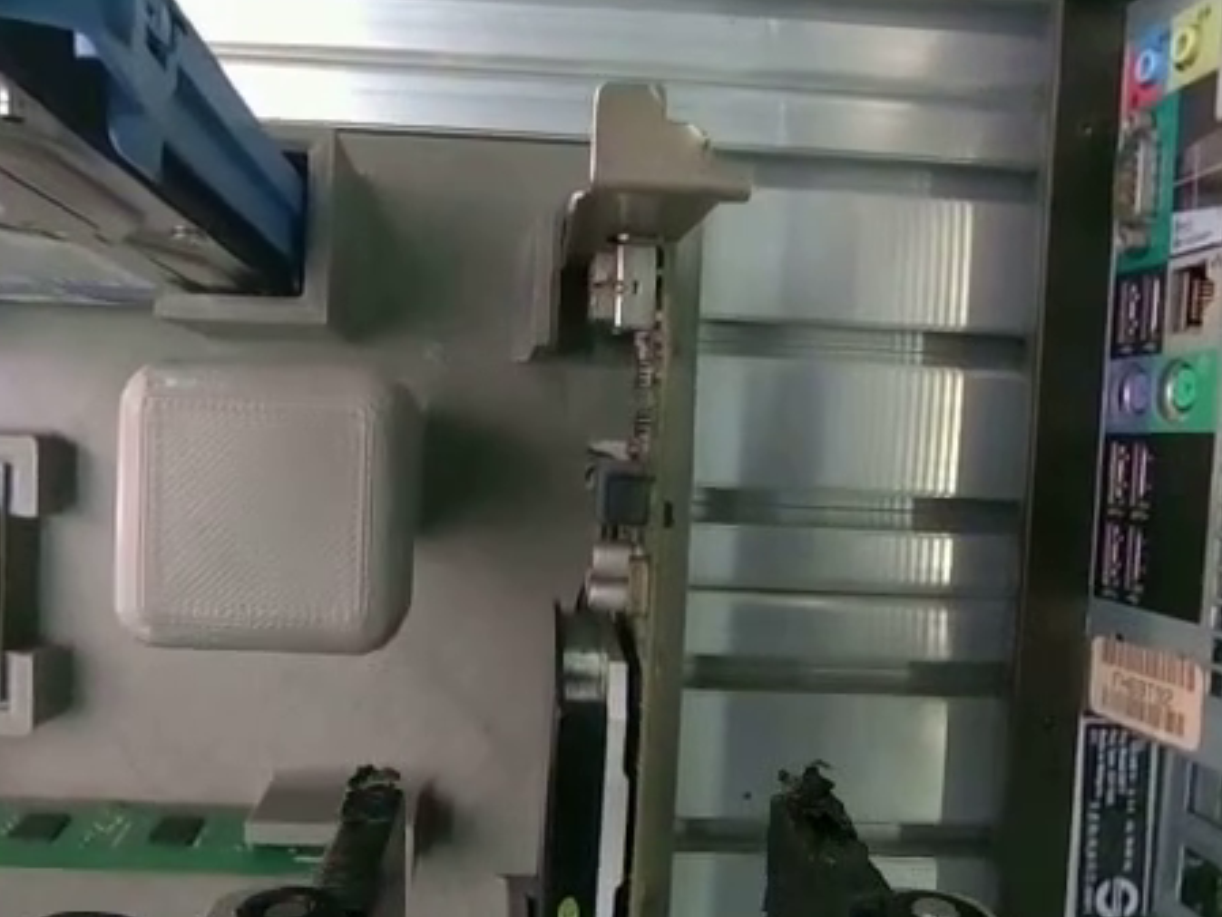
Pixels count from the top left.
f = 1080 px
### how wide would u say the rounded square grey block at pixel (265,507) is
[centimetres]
3.0 cm

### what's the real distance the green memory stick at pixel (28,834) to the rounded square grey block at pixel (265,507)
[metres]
0.165 m

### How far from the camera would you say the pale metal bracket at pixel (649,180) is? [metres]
0.125 m

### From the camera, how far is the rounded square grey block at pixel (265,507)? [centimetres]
10.6 cm

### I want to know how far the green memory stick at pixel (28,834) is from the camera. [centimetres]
22.9 cm

